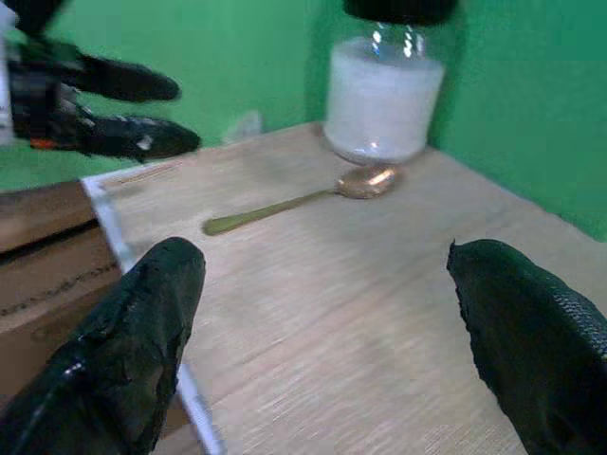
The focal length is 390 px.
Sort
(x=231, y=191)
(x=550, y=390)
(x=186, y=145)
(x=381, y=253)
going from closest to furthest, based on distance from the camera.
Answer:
(x=550, y=390)
(x=186, y=145)
(x=381, y=253)
(x=231, y=191)

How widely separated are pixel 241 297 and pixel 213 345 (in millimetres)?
41

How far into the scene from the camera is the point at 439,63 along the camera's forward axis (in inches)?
14.23

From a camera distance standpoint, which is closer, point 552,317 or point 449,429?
point 552,317

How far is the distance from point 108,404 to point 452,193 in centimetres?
36.5

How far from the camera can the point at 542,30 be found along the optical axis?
309 mm

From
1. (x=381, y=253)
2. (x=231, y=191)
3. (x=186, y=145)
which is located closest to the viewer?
(x=186, y=145)

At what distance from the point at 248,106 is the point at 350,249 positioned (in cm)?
19.8

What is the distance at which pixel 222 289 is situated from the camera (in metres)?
0.287

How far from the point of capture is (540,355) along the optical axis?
0.218ft

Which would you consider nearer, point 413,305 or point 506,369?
point 506,369

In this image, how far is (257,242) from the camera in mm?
322

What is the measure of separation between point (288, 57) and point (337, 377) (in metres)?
0.315

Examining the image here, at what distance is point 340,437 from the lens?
0.213 m

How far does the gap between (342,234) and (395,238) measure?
45 mm

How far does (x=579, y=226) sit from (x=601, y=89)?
11.2 centimetres

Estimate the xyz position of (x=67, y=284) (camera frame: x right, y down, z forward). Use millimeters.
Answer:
(-306, 80, 501)

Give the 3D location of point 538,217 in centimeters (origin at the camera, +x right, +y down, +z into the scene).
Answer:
(21.4, -0.6, 34.8)

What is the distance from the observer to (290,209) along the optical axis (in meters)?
0.353

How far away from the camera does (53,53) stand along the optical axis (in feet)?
0.733

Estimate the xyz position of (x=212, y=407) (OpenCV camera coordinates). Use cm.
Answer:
(-5.2, 10.8, 22.5)

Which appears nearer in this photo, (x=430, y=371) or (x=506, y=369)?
(x=506, y=369)

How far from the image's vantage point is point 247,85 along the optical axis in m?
0.397
